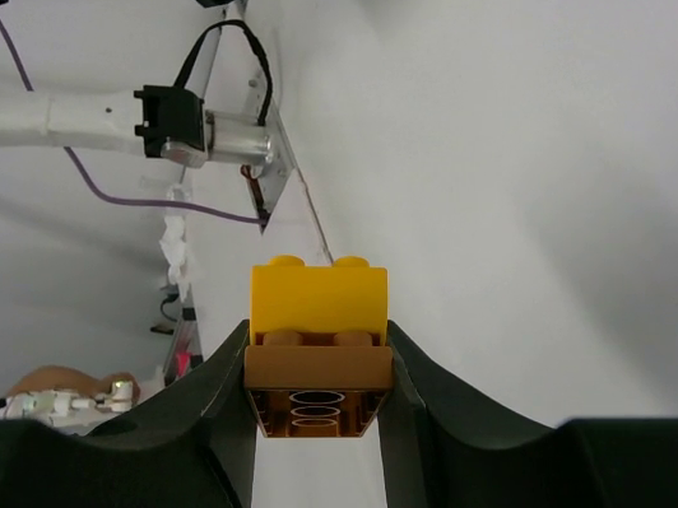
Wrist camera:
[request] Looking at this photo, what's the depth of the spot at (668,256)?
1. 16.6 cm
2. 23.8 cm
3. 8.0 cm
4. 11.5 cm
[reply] 2.
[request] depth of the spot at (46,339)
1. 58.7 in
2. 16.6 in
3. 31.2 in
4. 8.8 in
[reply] 1.
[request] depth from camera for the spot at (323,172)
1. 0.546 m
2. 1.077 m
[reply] 1.
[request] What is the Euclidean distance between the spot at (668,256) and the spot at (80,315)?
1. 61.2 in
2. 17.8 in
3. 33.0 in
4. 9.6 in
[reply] 1.
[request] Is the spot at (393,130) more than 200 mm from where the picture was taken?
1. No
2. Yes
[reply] 2.
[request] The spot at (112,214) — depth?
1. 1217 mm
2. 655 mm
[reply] 1.
